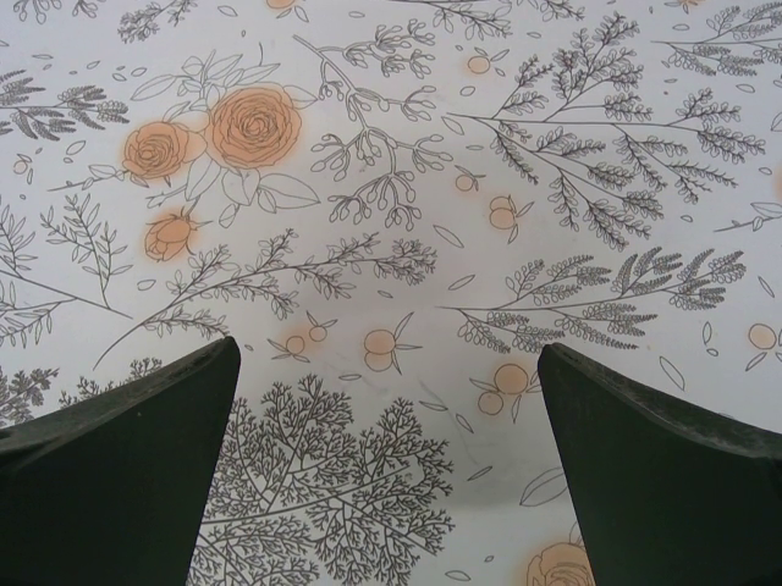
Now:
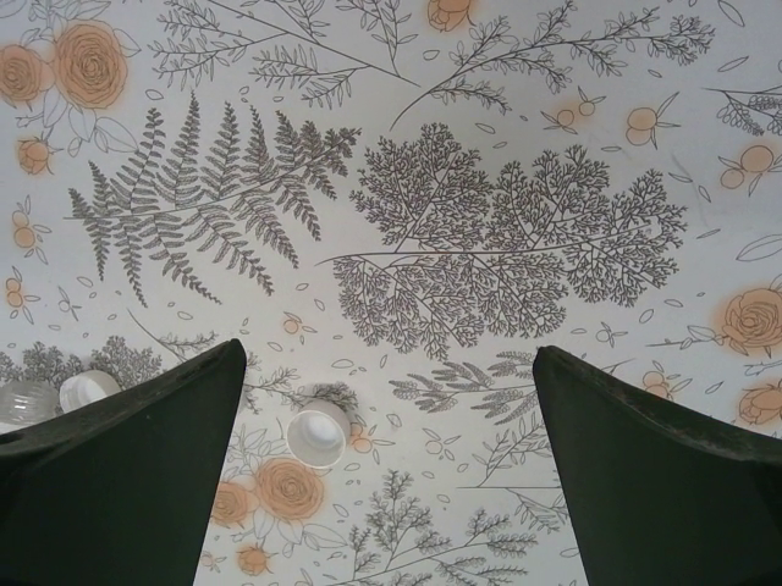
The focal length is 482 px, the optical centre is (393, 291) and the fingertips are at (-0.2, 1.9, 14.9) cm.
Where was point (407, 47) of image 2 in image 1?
[120, 277]
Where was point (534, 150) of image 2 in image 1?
[263, 384]
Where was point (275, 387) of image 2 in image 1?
out of view
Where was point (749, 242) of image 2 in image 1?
[529, 480]
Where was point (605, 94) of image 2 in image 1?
[336, 317]
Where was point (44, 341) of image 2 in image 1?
out of view
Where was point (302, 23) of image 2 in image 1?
[6, 257]
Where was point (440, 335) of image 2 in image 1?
out of view
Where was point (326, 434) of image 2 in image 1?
out of view
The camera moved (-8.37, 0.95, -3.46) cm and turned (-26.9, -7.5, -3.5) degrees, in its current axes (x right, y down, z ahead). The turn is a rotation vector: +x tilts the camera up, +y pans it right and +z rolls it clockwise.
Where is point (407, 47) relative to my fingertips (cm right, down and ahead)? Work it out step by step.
In image 1: (120, 277)
Lens distortion: small
Corrected for the turn = (120, 277) rotated by (26.9, 7.5, 3.5) degrees = (176, 21)
Shift in x = 176 − 407 = -231 px
Pixels from centre = 176 − 393 = -217 px
Depth = (focal length × move right − pixels from centre × move ahead) ÷ shift = (482 × (-8.37) − (-217) × (-3.46)) ÷ (-231) = (-4034.34 − 750.82) ÷ (-231) = -4785.16 ÷ (-231) = 20.7 cm
Right of the camera = (x − centre x) × depth ÷ focal length = (407 − 393) × 20.7 ÷ 482 = 0.6 cm
Down from the camera = (y − centre y) × depth ÷ focal length = (47 − 291) × 20.7 ÷ 482 = -10.5 cm
From the fingertips = (right, down, depth) − fingertips = (0.6, -10.5, 20.7) − (-0.2, 1.9, 14.9) = (0.8, -12.4, 5.8) cm
Between the fingers? no
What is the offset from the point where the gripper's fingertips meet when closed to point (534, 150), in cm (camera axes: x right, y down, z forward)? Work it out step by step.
In image 1: (263, 384)
Lens distortion: small
Corrected for the turn = (263, 384) rotated by (26.9, 7.5, 3.5) degrees = (329, 147)
Shift in x = 329 − 534 = -205 px
Pixels from centre = 329 − 393 = -64 px
Depth = (focal length × move right − pixels from centre × move ahead) ÷ shift = (482 × (-8.37) − (-64) × (-3.46)) ÷ (-205) = (-4034.34 − 221.44) ÷ (-205) = -4255.78 ÷ (-205) = 20.8 cm
Right of the camera = (x − centre x) × depth ÷ focal length = (534 − 393) × 20.8 ÷ 482 = 6.1 cm
Down from the camera = (y − centre y) × depth ÷ focal length = (150 − 291) × 20.8 ÷ 482 = -6.1 cm
From the fingertips = (right, down, depth) − fingertips = (6.1, -6.1, 20.8) − (-0.2, 1.9, 14.9) = (6.3, -8.0, 5.9) cm
Between the fingers? no
